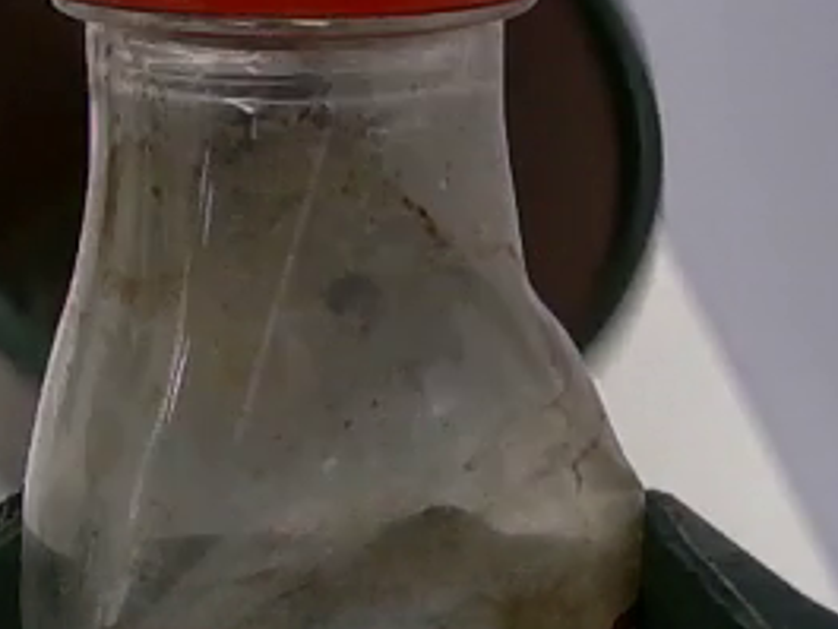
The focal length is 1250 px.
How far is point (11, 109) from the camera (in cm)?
30.9
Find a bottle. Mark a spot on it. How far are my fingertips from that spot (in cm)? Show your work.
Where the fingertips would meet: at (349, 517), depth ~ 14.9 cm
Bottle: at (339, 507), depth ~ 10.2 cm
Forward = object depth - fingertip depth = 10.2 - 14.9 = -4.7 cm
Right of the fingertips ~ 0.1 cm
Down from the fingertips ~ -0.7 cm
Total distance = sqrt(forward**2 + right**2 + down**2) = sqrt((-4.7)**2 + 0.1**2 + (-0.7)**2) = 4.8 cm
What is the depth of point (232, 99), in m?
0.095
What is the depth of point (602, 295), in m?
0.321
